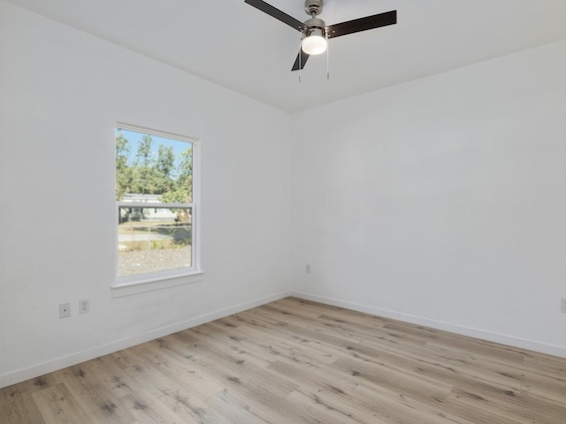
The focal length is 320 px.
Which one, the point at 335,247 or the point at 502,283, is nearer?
the point at 502,283

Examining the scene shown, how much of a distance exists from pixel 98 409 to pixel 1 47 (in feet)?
8.41

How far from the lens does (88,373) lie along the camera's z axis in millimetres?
2492

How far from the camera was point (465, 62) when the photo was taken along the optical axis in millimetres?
3132

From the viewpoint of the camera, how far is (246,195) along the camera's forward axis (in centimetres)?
412

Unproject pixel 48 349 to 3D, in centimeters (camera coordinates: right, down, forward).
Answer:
(-181, 106, 251)

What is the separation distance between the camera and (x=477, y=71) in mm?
3147

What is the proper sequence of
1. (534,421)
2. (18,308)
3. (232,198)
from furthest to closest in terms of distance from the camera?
(232,198), (18,308), (534,421)

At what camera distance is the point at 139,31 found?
2682 mm

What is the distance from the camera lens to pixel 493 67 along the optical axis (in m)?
3.06

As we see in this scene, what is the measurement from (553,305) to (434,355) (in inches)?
44.5

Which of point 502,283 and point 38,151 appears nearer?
point 38,151

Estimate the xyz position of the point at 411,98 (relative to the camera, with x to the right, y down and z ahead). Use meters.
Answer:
(1.45, -1.27, 3.57)

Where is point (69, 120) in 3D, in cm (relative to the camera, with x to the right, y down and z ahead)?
(-172, -74, 263)

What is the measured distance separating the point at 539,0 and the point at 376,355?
117 inches

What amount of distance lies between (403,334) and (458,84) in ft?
8.58

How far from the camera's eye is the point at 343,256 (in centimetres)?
416

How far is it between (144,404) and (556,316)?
336 cm

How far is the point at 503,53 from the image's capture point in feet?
9.68

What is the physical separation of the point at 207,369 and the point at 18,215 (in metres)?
1.82

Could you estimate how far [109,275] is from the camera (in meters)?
2.86

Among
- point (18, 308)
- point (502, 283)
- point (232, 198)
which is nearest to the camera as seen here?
point (18, 308)

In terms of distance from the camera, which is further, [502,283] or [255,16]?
[502,283]
